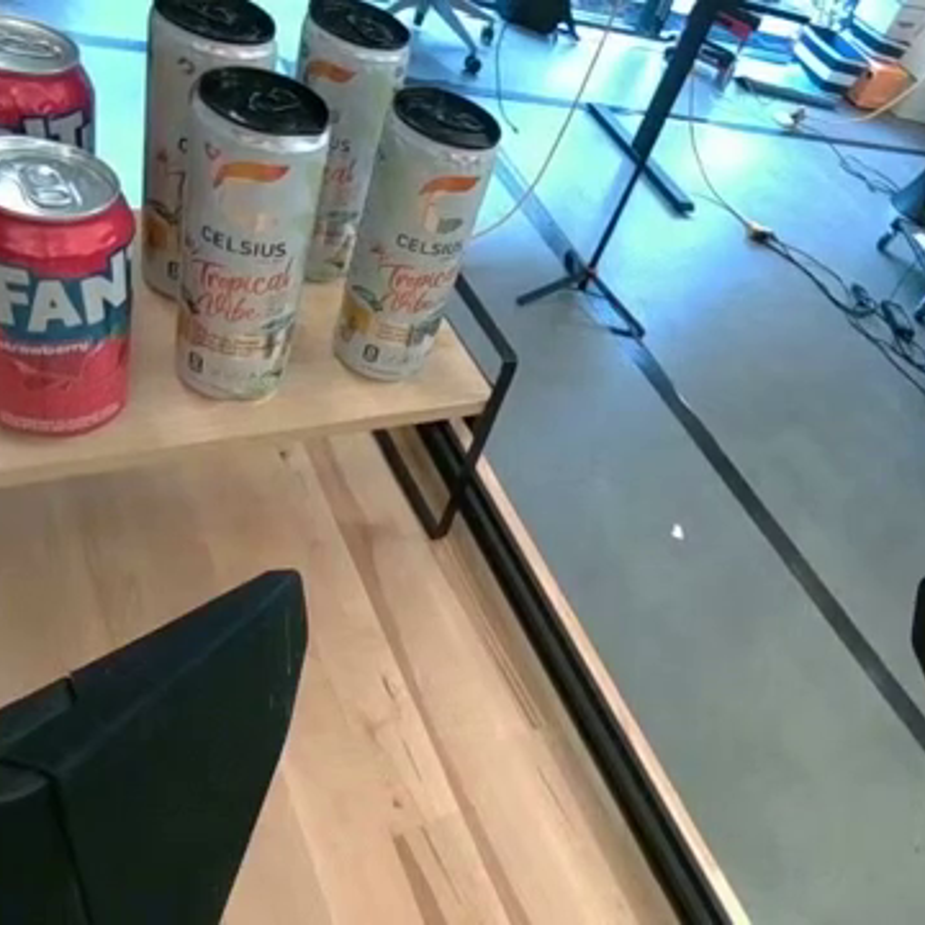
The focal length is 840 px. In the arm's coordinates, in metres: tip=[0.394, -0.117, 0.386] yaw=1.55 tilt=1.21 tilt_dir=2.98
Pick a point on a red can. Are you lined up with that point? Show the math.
Red can: at (8, 88)
Going straight down, the gripper lands: below the picture
Error right in the picture ≈ -0.221 m
Error up in the picture ≈ 0.307 m
Picture right, in the arm's axes = (cos(yaw), sin(yaw)) = (cos(1.55), sin(1.55)) = (0.021, 1.000)
Picture up, in the arm's axes = (-sin(yaw), cos(yaw)) = (-1.000, 0.021)
Move = error right * picture right + error up * picture up = -0.221 * (0.021, 1.000) + 0.307 * (-1.000, 0.021) = (-0.312, -0.215) m
Goal = tip + move = (0.394, -0.117) + (-0.312, -0.215) = (0.082, -0.332) m
Distance to move = sqrt((-0.312)^2 + (-0.215)^2) = 0.379 m
Lined up (within 0.02 m)? 0.379 >= 0.02, so no
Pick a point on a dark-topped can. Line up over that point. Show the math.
Dark-topped can: at (260, 114)
Going straight down, the gripper lands: below the picture
Error right in the picture ≈ -0.111 m
Error up in the picture ≈ 0.282 m
Picture right, in the arm's axes = (cos(yaw), sin(yaw)) = (cos(1.55), sin(1.55)) = (0.021, 1.000)
Picture up, in the arm's axes = (-sin(yaw), cos(yaw)) = (-1.000, 0.021)
Move = error right * picture right + error up * picture up = -0.111 * (0.021, 1.000) + 0.282 * (-1.000, 0.021) = (-0.284, -0.105) m
Goal = tip + move = (0.394, -0.117) + (-0.284, -0.105) = (0.110, -0.222) m
Distance to move = sqrt((-0.284)^2 + (-0.105)^2) = 0.303 m
Already lined up (within 0.02 m)? 0.303 >= 0.02, so no
